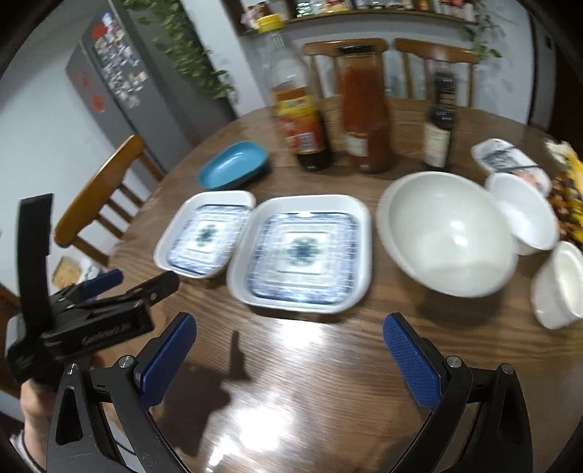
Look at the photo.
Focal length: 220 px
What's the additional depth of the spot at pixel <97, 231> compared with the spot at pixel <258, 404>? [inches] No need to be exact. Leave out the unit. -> 43
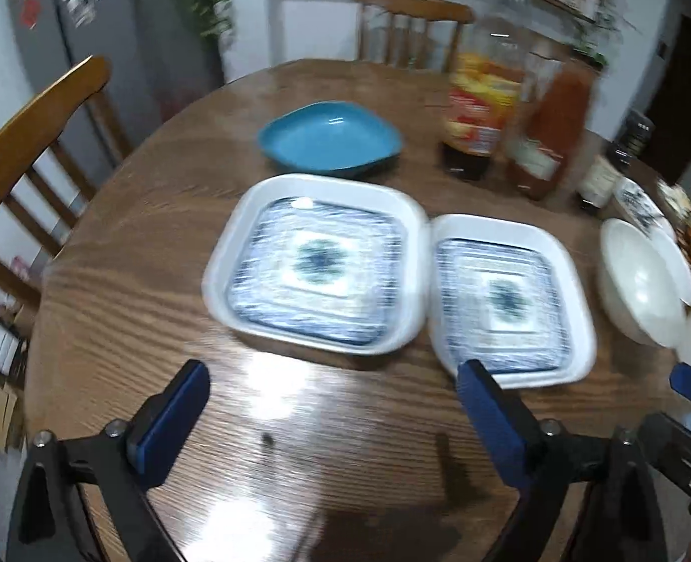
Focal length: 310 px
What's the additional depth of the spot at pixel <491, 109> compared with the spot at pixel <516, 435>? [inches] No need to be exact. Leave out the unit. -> 6
